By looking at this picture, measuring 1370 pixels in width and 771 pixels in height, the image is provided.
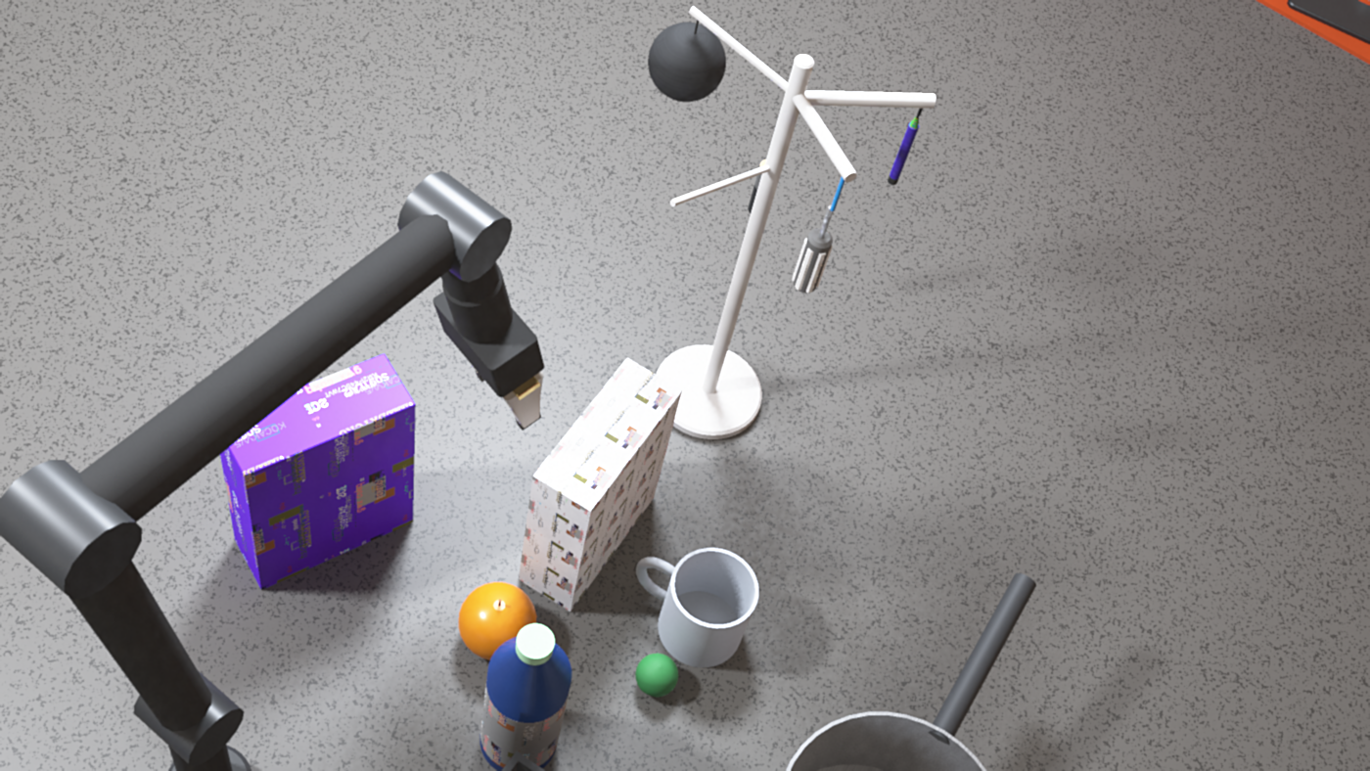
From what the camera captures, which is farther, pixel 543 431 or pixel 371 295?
pixel 543 431

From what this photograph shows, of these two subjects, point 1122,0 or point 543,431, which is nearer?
point 543,431

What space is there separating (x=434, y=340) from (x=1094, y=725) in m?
0.769

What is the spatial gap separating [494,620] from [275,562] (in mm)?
211

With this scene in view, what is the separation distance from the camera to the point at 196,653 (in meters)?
1.438

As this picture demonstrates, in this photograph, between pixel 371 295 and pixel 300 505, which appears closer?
pixel 371 295

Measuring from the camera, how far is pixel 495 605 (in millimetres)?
1436

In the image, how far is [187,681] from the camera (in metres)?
1.125

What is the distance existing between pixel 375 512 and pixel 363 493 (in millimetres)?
45

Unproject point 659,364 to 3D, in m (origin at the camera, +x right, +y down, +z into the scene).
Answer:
(-0.028, -0.022, 1.694)

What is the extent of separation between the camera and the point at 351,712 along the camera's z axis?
142.9cm

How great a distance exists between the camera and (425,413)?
1.616 m

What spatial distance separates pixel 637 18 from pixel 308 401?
827 millimetres

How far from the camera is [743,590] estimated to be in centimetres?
150.0

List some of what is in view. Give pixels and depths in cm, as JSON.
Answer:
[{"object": "pen", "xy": [903, 152], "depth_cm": 137.9}, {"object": "box", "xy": [323, 472], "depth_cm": 137.5}]

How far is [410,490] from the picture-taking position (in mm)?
1491

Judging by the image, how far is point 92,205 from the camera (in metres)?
1.698

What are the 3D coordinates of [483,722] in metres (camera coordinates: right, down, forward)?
(-0.174, 0.292, 1.378)
